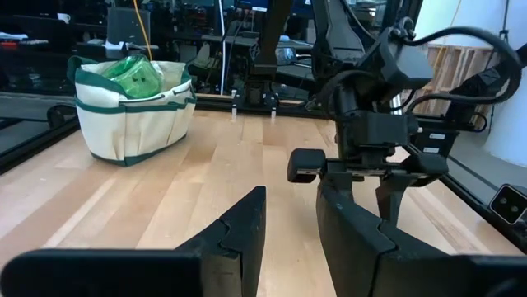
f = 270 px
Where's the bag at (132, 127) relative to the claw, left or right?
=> Going by the photo, left.
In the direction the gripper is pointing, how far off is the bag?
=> 30.7 centimetres in the pointing direction.
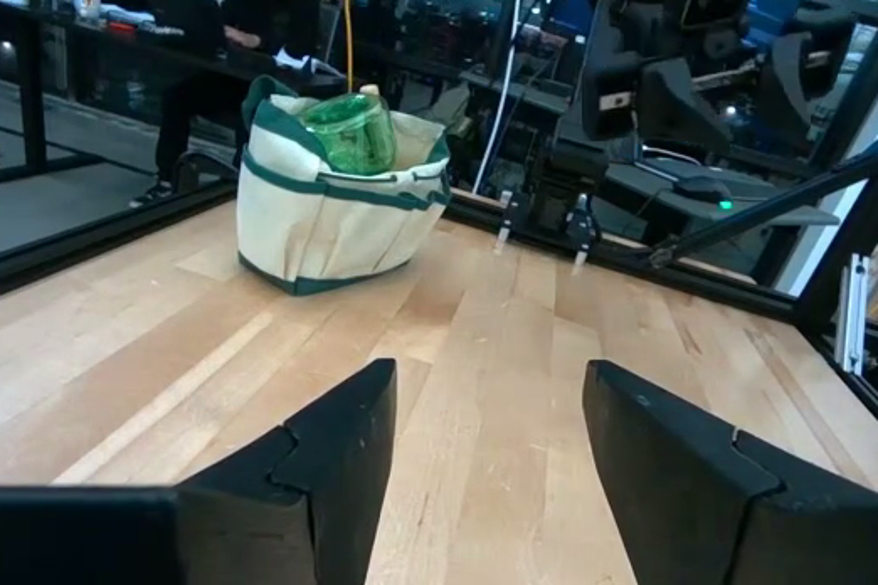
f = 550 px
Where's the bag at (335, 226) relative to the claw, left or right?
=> Going by the photo, left.
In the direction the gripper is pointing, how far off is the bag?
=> 34.2 centimetres in the pointing direction.
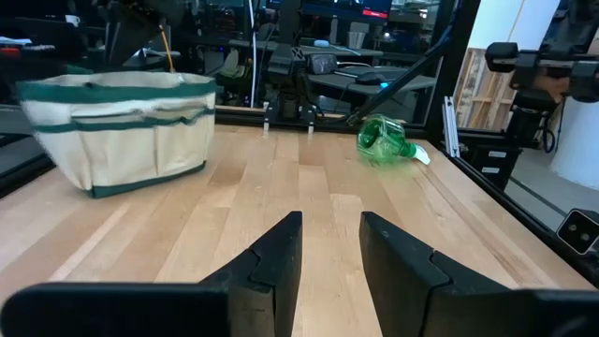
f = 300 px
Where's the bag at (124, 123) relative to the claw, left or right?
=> Going by the photo, left.
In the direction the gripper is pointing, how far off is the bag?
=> 28.5 centimetres in the pointing direction.
